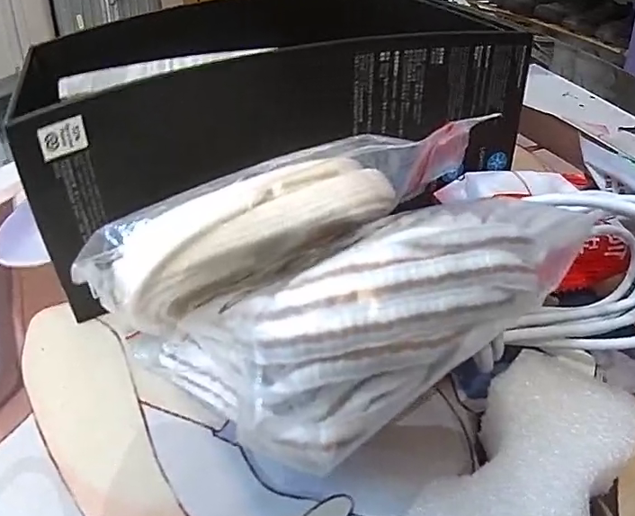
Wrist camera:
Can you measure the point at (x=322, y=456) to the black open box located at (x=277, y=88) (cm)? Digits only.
10.7
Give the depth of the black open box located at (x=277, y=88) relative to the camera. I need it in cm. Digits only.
15.5
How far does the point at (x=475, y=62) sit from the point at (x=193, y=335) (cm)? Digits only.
13.2
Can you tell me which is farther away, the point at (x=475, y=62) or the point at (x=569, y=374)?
point at (x=475, y=62)
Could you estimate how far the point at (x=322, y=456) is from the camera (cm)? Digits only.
8.7
